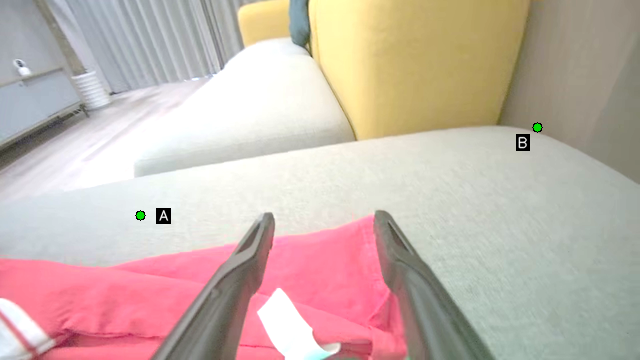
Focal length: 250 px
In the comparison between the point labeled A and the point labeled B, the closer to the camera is the point labeled A.
